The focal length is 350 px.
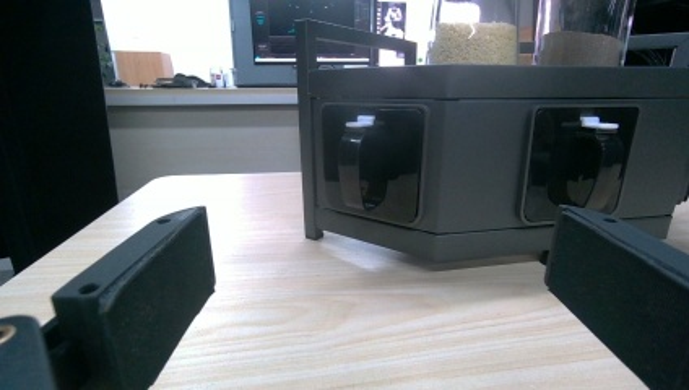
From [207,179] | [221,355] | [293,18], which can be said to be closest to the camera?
[221,355]

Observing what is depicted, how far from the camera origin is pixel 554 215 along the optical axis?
0.690 feet

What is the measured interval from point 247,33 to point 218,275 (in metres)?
1.836

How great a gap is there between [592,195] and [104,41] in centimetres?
443.7

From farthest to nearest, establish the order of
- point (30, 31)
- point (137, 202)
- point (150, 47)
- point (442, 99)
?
point (150, 47) > point (30, 31) > point (137, 202) > point (442, 99)

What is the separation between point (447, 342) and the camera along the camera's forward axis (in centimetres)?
14.9

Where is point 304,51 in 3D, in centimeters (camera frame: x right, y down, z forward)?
(-2.5, -9.0, 21.9)

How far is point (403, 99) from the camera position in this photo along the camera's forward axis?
0.191 m

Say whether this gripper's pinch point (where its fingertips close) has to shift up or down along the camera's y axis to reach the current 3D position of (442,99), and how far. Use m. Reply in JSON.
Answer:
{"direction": "up", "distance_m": 0.056}

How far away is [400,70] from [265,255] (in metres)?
0.142

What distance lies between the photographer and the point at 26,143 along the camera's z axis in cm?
110.8

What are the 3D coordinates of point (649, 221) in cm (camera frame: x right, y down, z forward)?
(20.3, 1.7, 23.4)

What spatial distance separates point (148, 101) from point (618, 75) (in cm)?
159.5

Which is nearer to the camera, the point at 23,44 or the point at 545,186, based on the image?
the point at 545,186

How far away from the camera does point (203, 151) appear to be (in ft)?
5.139

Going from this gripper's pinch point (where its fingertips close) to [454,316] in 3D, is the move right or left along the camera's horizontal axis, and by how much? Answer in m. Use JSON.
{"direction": "right", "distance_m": 0.043}

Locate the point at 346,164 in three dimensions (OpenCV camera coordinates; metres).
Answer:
(0.001, -0.017, 0.191)

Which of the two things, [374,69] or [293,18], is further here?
[293,18]

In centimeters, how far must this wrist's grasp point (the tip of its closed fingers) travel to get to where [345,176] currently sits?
8.3

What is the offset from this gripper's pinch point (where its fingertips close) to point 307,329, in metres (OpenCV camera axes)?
(-0.026, 0.052, 0.045)

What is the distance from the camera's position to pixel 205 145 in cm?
156.0

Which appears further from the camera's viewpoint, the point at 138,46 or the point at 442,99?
the point at 138,46

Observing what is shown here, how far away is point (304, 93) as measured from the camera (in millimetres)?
226

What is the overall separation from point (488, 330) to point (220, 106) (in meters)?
1.559

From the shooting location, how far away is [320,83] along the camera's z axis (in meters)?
0.218

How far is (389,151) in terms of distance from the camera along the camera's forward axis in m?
0.198

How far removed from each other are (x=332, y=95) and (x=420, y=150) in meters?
0.065
